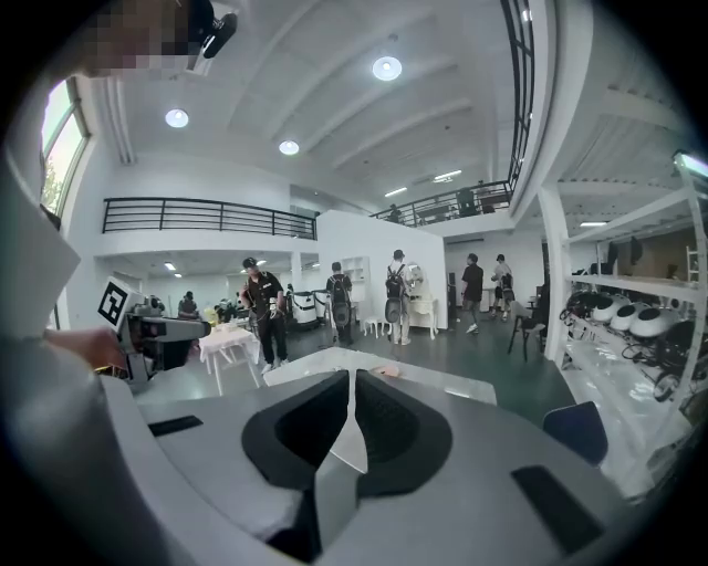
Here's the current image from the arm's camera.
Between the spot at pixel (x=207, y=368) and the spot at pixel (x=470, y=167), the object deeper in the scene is the spot at pixel (x=470, y=167).
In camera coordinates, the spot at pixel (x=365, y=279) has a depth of 4.30 meters.
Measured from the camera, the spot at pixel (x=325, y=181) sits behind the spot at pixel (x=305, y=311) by 1.54 meters.
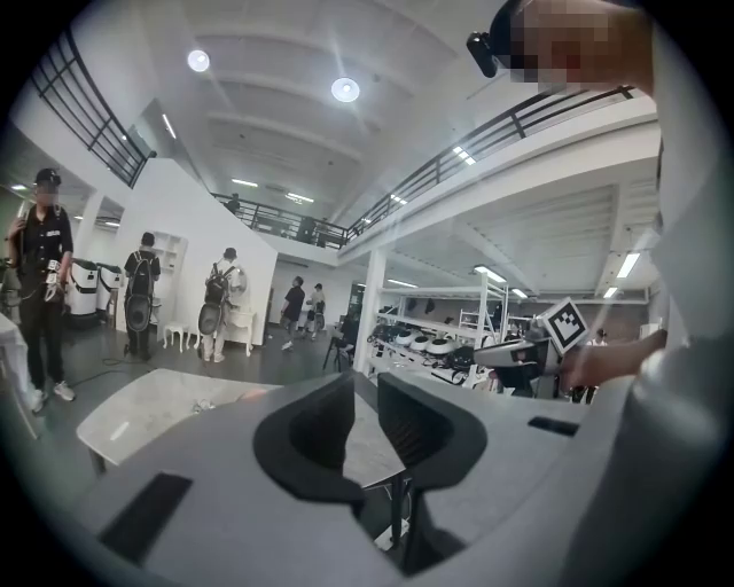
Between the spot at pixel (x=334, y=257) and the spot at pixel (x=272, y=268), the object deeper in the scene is the spot at pixel (x=334, y=257).
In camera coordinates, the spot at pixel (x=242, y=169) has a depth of 5.38 meters.
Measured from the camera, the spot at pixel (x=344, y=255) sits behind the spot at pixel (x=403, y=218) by 2.50 meters.
